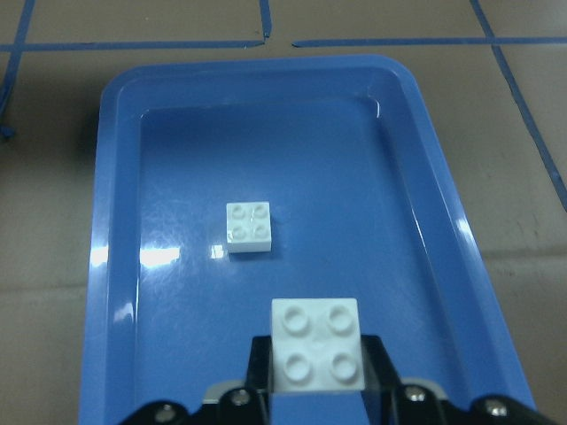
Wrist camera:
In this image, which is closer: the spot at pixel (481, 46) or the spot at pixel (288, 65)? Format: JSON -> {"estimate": "spot at pixel (288, 65)"}
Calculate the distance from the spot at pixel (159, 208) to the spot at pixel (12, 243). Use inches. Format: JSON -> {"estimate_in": 4.3}
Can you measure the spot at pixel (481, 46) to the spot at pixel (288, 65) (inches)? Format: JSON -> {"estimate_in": 8.8}
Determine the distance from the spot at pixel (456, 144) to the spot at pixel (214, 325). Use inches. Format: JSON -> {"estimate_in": 10.3}
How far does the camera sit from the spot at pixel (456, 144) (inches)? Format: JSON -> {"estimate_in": 14.7}
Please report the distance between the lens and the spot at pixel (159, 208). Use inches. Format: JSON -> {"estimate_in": 12.7}
